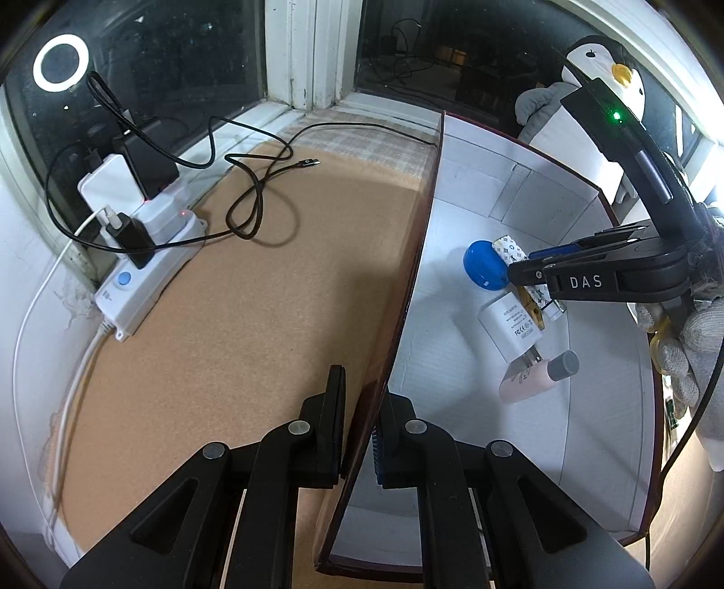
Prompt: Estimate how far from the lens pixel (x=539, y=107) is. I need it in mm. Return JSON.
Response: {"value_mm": 241}

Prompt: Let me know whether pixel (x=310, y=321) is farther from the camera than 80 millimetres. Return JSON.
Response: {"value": true}

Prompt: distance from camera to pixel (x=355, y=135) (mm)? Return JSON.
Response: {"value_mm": 351}

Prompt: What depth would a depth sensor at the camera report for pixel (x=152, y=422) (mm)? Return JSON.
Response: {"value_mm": 150}

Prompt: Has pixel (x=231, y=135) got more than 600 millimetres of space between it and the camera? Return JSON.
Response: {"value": false}

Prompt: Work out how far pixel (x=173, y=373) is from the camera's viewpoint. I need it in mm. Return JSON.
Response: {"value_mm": 171}

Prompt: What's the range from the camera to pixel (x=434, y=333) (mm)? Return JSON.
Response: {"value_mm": 205}

